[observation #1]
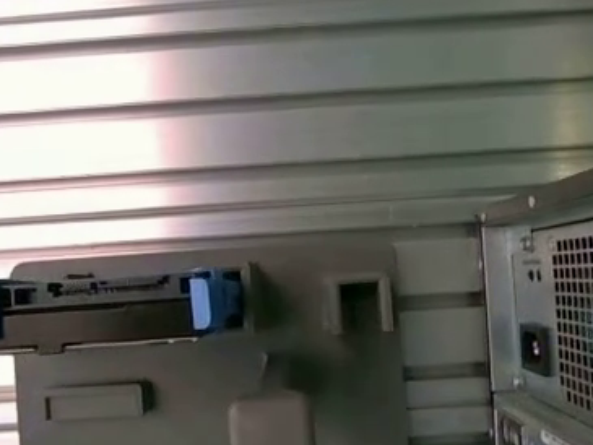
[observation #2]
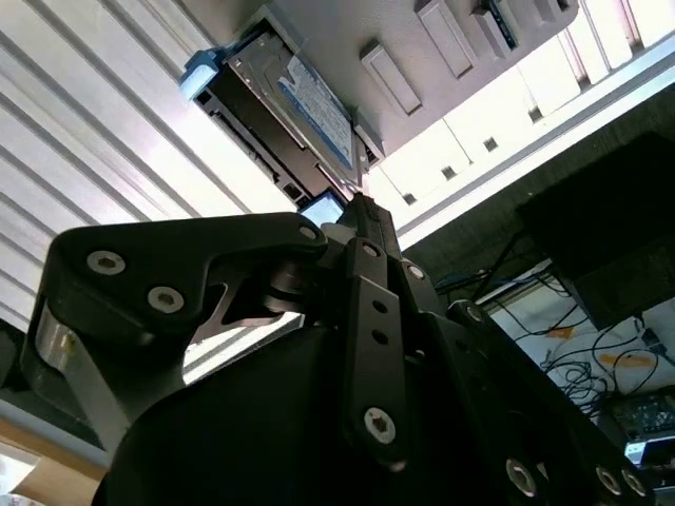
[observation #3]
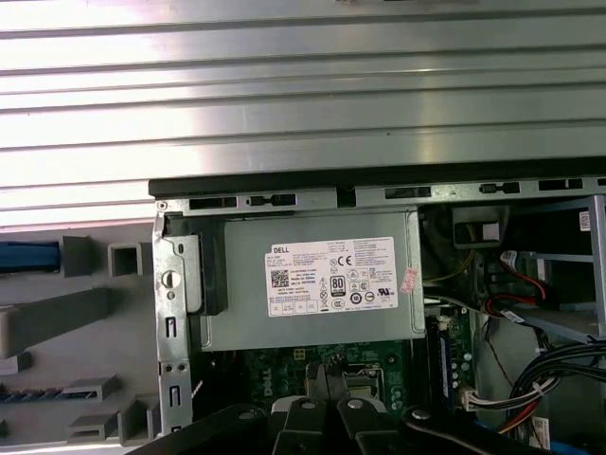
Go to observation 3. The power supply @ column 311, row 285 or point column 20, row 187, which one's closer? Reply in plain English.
The nearer to the camera, of point column 20, row 187 and the power supply @ column 311, row 285, is the power supply @ column 311, row 285.
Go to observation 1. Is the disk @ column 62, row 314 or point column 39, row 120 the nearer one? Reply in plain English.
Between point column 39, row 120 and the disk @ column 62, row 314, the nearer to the camera turns out to be the disk @ column 62, row 314.
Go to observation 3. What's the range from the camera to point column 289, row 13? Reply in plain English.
The depth of point column 289, row 13 is 38.5 centimetres.
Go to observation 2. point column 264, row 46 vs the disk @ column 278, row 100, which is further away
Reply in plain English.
Of point column 264, row 46 and the disk @ column 278, row 100, the more distant from the viewpoint is point column 264, row 46.
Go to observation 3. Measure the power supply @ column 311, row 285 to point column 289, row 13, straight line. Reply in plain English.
The segment joining the power supply @ column 311, row 285 and point column 289, row 13 has a length of 30.5 centimetres.
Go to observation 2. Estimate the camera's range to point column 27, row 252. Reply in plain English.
Looking through the camera, point column 27, row 252 is about 39.3 centimetres away.
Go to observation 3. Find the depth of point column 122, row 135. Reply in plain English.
Measured from the camera, point column 122, row 135 is 38.0 centimetres away.
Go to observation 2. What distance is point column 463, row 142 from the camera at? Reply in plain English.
Point column 463, row 142 appears at a camera distance of 34.0 centimetres.
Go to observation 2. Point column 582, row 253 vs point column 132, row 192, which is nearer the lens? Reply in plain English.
Out of point column 582, row 253 and point column 132, row 192, closest to the camera is point column 132, row 192.
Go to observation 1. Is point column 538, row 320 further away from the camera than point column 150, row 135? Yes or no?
no
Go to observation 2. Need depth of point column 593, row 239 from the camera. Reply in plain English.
Relative to the camera, point column 593, row 239 sits at a depth of 101.1 centimetres.
